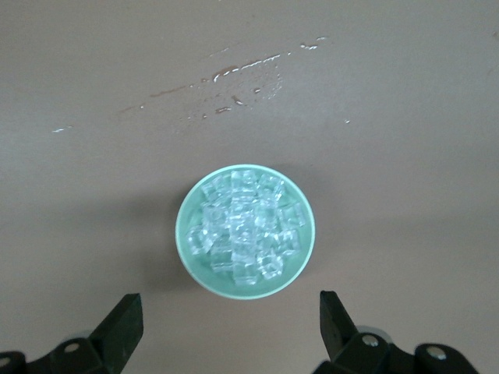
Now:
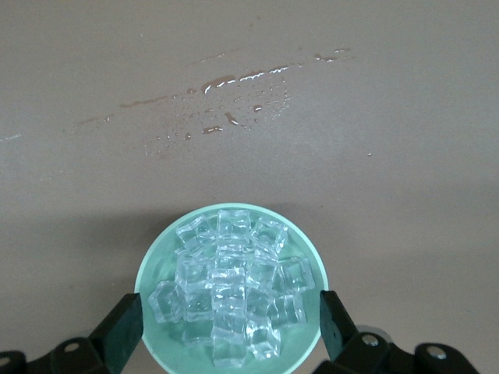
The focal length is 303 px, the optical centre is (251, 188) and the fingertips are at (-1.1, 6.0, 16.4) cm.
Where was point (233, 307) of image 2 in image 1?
[246, 239]
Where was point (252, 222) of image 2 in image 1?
[257, 179]
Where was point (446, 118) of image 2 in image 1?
[410, 88]
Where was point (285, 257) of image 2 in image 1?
[284, 205]
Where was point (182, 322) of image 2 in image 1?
[210, 254]
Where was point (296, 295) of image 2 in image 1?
[293, 232]
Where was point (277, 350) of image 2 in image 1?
[280, 271]
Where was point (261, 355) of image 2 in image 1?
[268, 275]
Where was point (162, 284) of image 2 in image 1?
[193, 228]
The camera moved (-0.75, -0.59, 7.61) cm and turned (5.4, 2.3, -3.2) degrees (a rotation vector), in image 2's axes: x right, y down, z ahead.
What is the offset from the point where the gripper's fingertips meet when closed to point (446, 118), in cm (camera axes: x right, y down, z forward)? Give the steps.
Same point in image 1: (410, 88)
Lens distortion: small
With the camera's turn undone = (410, 88) rotated by (-5.4, -2.3, 3.2) degrees = (395, 129)
Disparity in x = 395 - 446 = -51 px
Pixels from centre = 395 - 251 = 144 px
Depth = (focal length * move right - pixels from centre * move ahead) / disparity = (303 * (-0.75) - 144 * 7.61) / (-51) = (-227.25 - 1095.84) / (-51) = -1323.09 / (-51) = 25.9 cm
Right of the camera ~ 16.9 cm
Down from the camera ~ -6.1 cm
From the fingertips = (right, down, depth) - fingertips = (16.9, -6.1, 25.9) - (-1.1, 6.0, 16.4) = (18.0, -12.1, 9.5) cm
Between the fingers? no
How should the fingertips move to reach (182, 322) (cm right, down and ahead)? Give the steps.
Same point in image 1: (210, 254)
Lens distortion: small
With the camera's turn undone = (210, 254) rotated by (-5.4, -2.3, 3.2) degrees = (192, 282)
Disparity in y = 282 - 322 = -40 px
Pixels from centre = 282 - 188 = 94 px
Depth = (focal length * move down - pixels from centre * move ahead) / disparity = (303 * (-0.59) - 94 * 7.61) / (-40) = (-178.77 - 715.34) / (-40) = -894.11 / (-40) = 22.4 cm
Right of the camera ~ -5.1 cm
Down from the camera ~ 10.1 cm
From the fingertips = (right, down, depth) - fingertips = (-5.1, 10.1, 22.4) - (-1.1, 6.0, 16.4) = (-4.0, 4.1, 6.0) cm
Between the fingers? no
